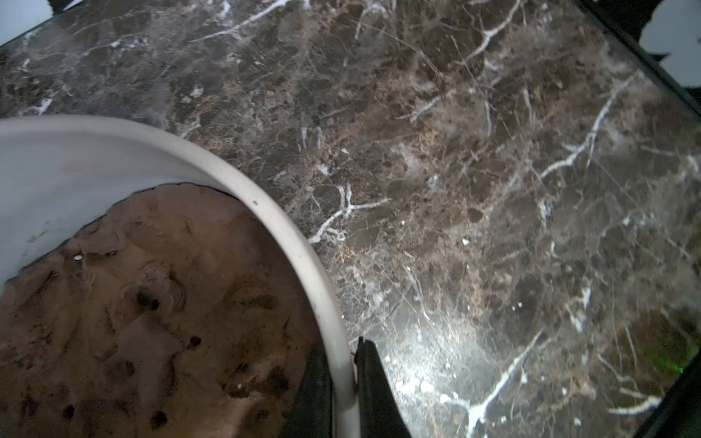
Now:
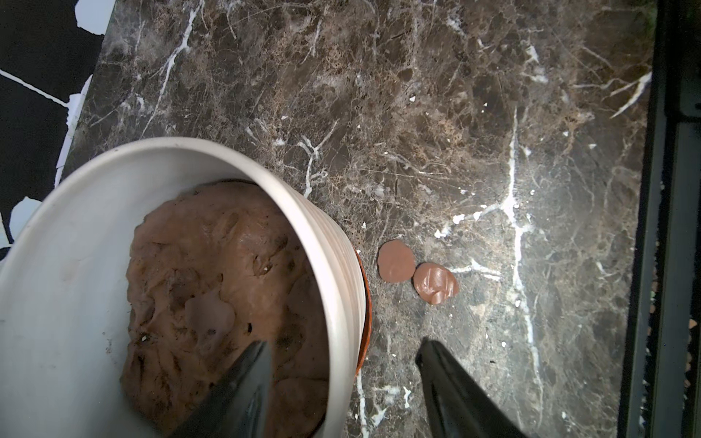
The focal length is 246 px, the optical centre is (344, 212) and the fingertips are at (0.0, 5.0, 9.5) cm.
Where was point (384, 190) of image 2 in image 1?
[382, 302]
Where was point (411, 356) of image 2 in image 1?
out of view
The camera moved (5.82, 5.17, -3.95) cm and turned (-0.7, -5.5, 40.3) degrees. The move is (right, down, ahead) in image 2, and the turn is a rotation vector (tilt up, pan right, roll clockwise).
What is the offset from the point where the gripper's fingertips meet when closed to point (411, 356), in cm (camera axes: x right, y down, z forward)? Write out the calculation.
Same point in image 1: out of view, so can't triangulate
Depth ≈ 25.2 cm
Right of the camera ≈ 6.9 cm
Down from the camera ≈ 13.8 cm
From the fingertips = (right, down, depth) − fingertips = (6.9, 13.8, 25.2) − (0.0, 5.0, 9.5) = (6.9, 8.8, 15.7) cm
Between the fingers? no
